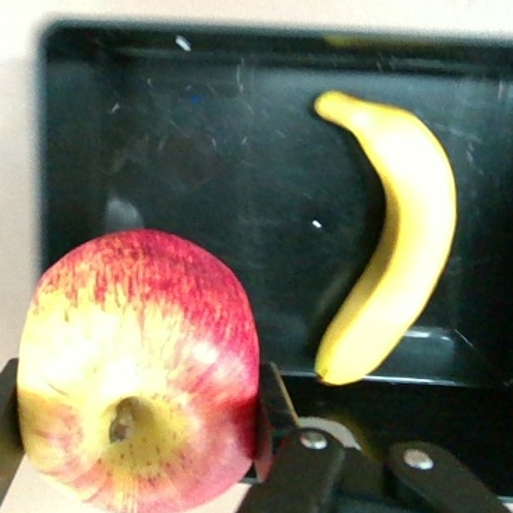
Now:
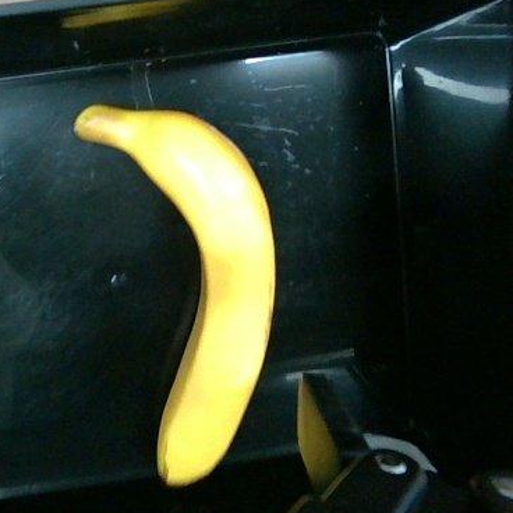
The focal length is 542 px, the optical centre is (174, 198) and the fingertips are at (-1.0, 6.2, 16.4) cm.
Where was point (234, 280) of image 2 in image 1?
[419, 243]
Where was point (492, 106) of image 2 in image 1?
out of view
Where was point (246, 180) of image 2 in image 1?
[443, 171]
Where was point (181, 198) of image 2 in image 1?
[391, 175]
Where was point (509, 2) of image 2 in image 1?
out of view
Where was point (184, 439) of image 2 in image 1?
[348, 351]
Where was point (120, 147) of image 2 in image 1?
[346, 126]
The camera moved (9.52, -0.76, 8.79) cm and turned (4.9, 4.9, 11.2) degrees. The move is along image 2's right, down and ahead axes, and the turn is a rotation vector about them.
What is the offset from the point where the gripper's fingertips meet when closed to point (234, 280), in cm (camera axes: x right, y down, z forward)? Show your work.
In image 1: (419, 243)
Lens distortion: small
With the camera's turn undone = (419, 243) rotated by (-4.9, -4.9, -11.2) degrees = (375, 245)
Parallax in x = 375 − 234 = 141 px
Pixels from centre = 375 − 174 = 201 px
Depth = (focal length × move right − pixels from centre × move ahead) / parallax = (542 × 9.52 − 201 × 8.79) / 141 = (5159.84 − 1766.79) / 141 = 3393.05 / 141 = 24.1 cm
Right of the camera = (x − centre x) × depth / focal length = (234 − 174) × 24.1 / 542 = 2.7 cm
Down from the camera = (y − centre y) × depth / focal length = (280 − 198) × 24.1 / 542 = 3.6 cm
From the fingertips = (right, down, depth) − fingertips = (2.7, 3.6, 24.1) − (-1.0, 6.2, 16.4) = (3.7, -2.6, 7.7) cm
Between the fingers? no
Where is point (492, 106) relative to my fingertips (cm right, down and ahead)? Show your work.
In image 1: out of view, so can't triangulate
Depth ≈ 20.9 cm
Right of the camera = (x − centre x) × depth / focal length = (492 − 174) × 20.9 / 542 = 12.3 cm
Down from the camera = (y − centre y) × depth / focal length = (106 − 198) × 20.9 / 542 = -3.5 cm
From the fingertips = (right, down, depth) − fingertips = (12.3, -3.5, 20.9) − (-1.0, 6.2, 16.4) = (13.3, -9.7, 4.5) cm
Between the fingers? no
